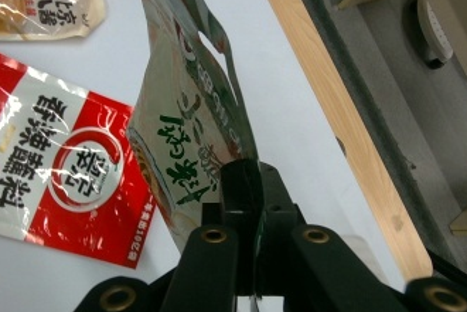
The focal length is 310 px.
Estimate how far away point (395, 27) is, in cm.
155.6
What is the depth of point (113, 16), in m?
0.35
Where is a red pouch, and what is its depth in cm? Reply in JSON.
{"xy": [30, 176], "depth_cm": 27.8}
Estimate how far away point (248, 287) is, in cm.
7.9
